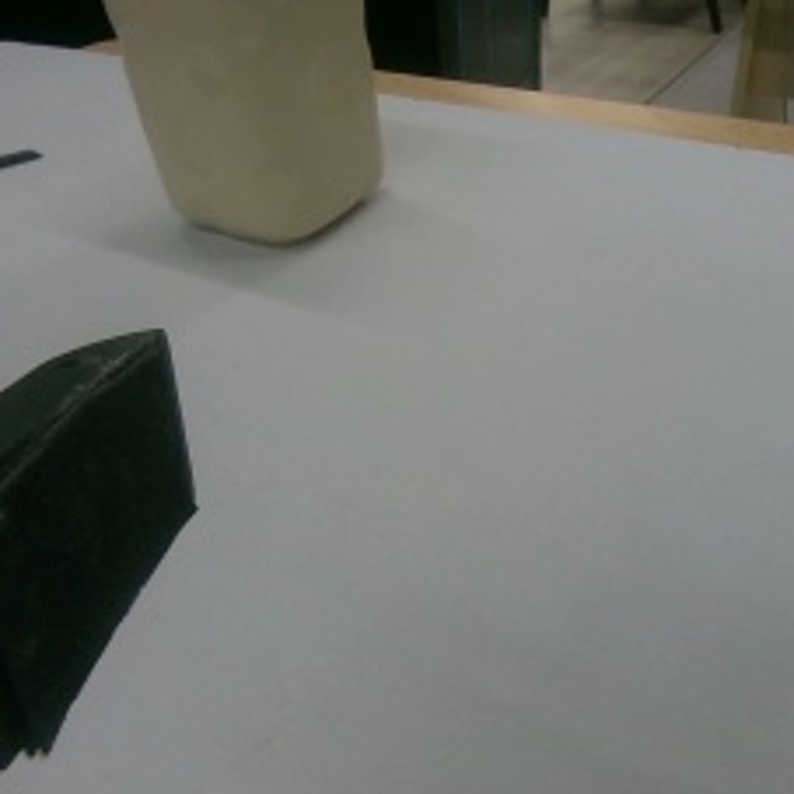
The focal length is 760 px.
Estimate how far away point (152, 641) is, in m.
0.18
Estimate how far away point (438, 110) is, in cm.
46.9
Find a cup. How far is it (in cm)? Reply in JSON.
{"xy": [239, 26], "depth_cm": 27.2}
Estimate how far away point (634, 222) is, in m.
0.34
